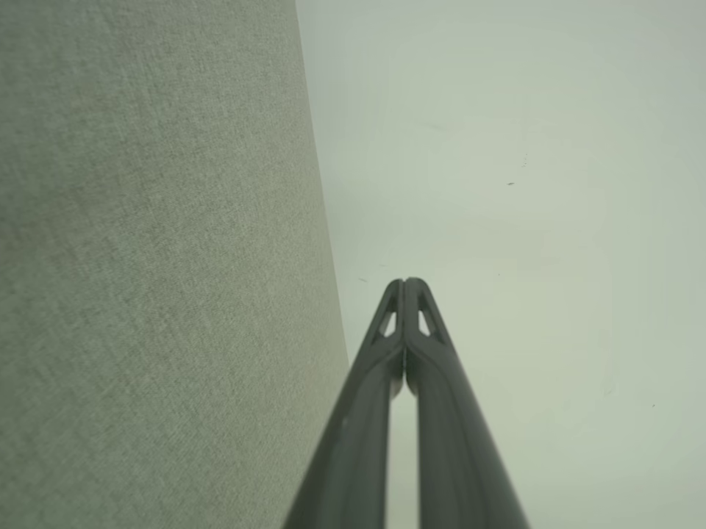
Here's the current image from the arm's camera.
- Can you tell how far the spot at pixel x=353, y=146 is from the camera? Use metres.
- Approx. 0.53m
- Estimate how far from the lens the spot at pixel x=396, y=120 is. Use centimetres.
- Approx. 50cm
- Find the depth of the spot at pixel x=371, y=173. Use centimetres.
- Approx. 53cm
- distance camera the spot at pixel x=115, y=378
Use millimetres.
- Approx. 169mm
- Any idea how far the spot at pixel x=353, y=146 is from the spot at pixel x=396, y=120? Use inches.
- Approx. 3in
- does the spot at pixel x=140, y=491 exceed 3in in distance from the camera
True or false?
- True
